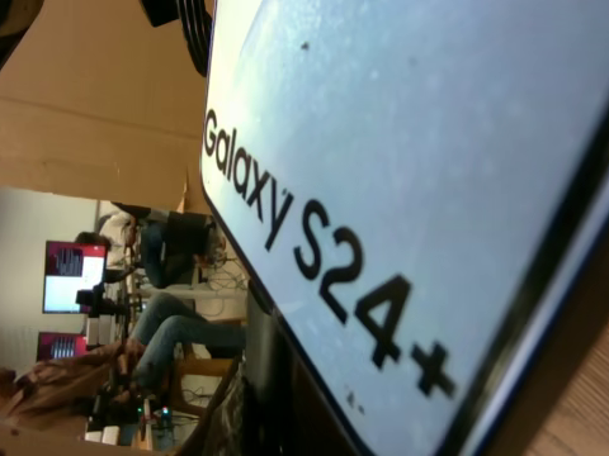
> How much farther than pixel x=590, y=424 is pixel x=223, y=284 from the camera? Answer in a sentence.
In this image, pixel x=223, y=284 is behind pixel x=590, y=424 by roughly 10.2 feet.
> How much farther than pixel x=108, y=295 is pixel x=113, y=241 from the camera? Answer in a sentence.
In this image, pixel x=113, y=241 is behind pixel x=108, y=295 by roughly 3.1 feet.
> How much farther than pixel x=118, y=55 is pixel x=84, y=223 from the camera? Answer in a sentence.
In this image, pixel x=84, y=223 is behind pixel x=118, y=55 by roughly 9.1 feet.
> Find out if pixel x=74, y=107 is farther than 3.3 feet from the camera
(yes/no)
no
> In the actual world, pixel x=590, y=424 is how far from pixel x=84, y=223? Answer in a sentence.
Pixel x=590, y=424 and pixel x=84, y=223 are 12.4 feet apart.
